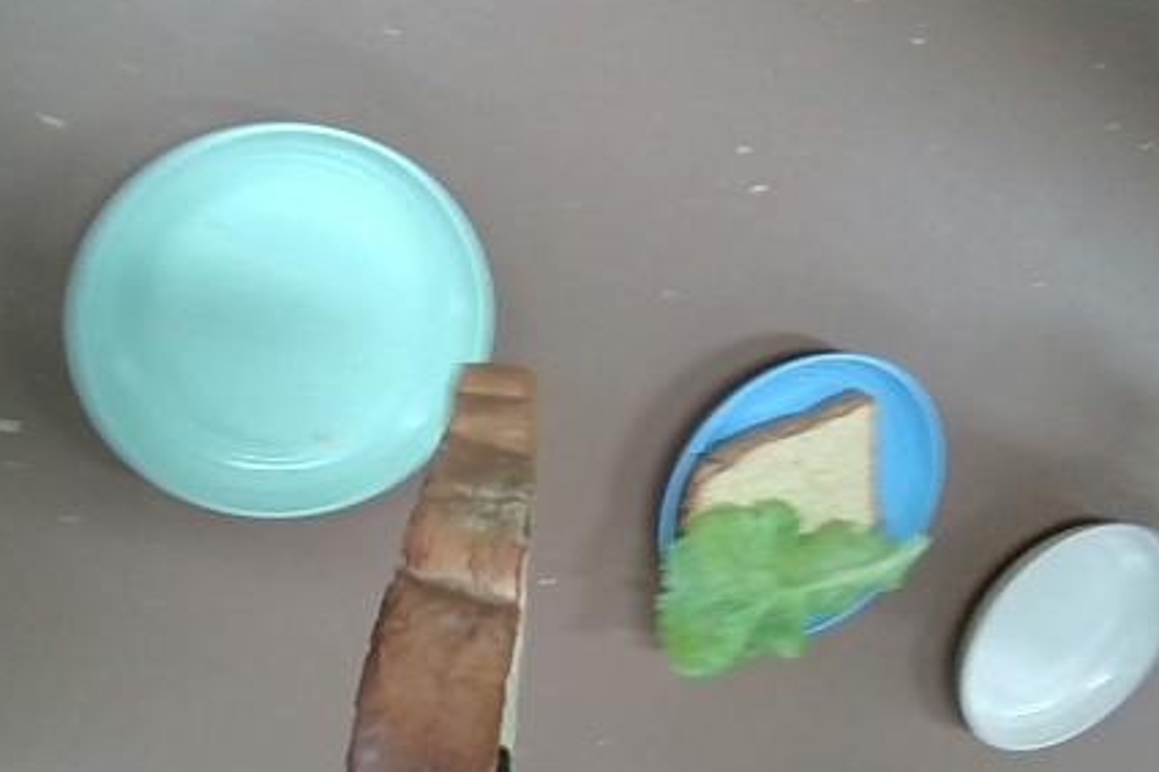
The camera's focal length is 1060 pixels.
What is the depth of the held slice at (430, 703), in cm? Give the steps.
Physical size ≈ 1.8 cm
Endpoints: (357, 692), (505, 716)
Apparent size = √((505 − 357)² + (716 − 692)²) = 150 px
Distance = focal length × physical size ÷ apparent size = 1060 × 1.8 ÷ 150 = 12.7 cm
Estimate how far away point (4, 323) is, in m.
0.49
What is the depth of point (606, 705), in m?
0.70
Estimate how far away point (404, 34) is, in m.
0.50
